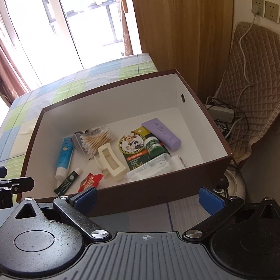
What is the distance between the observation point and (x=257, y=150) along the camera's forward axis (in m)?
0.689

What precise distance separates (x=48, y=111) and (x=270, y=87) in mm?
741

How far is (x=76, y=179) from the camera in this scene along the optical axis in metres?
0.343

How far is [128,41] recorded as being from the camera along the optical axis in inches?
51.70

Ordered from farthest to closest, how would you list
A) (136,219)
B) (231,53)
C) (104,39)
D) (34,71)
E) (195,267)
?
(104,39) → (34,71) → (231,53) → (136,219) → (195,267)

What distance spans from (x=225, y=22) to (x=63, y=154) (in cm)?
93.0

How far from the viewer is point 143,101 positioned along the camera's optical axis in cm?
39.8

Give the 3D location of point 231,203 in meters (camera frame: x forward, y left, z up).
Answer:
(0.077, -0.053, -0.036)

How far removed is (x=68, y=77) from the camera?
2.287 ft

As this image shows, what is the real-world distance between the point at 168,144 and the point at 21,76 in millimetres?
1844

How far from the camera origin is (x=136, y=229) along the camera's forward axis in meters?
0.258

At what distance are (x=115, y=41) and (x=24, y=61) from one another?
77.46 inches

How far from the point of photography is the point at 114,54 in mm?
2568

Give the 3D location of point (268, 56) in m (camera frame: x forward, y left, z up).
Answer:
(0.404, -0.482, 0.332)

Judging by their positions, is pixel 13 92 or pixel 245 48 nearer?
pixel 245 48

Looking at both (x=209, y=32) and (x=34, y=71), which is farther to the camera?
(x=34, y=71)

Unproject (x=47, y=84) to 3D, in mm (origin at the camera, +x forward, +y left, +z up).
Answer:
(726, 498, 305)

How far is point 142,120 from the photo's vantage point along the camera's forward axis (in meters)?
0.417

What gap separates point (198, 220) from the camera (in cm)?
24.5

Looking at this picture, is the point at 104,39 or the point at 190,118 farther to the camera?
the point at 104,39

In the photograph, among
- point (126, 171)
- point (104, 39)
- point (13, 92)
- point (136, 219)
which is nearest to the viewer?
point (136, 219)

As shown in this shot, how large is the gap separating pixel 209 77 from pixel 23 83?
181.0cm

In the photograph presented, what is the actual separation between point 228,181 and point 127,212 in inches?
12.75
